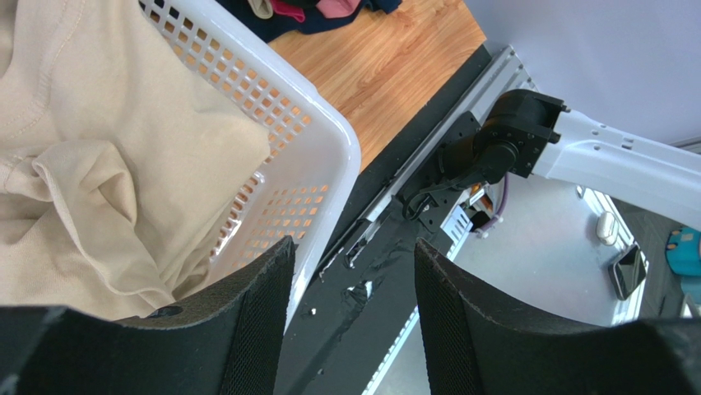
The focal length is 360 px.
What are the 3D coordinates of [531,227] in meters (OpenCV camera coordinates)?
(0.284, 0.043, 0.574)

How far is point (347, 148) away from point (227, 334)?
8.51 inches

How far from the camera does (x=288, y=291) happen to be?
13.7 centimetres

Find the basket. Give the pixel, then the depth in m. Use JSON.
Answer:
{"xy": [322, 132], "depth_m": 0.282}

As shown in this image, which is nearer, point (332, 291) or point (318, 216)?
point (318, 216)

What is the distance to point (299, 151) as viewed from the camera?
305 mm

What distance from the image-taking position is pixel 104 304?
200 millimetres

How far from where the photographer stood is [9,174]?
0.173 meters

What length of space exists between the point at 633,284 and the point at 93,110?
89.1 cm

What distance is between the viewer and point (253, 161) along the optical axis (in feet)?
0.807

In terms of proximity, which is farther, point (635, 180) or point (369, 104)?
point (369, 104)

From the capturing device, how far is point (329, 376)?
13.49 inches

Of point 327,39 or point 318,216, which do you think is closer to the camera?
point 318,216

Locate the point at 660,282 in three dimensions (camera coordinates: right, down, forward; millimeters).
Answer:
(2485, 669, 2869)

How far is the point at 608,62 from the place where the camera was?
0.573m

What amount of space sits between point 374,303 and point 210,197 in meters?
0.226

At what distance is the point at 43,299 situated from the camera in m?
0.183

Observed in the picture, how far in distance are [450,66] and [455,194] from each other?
0.208 meters
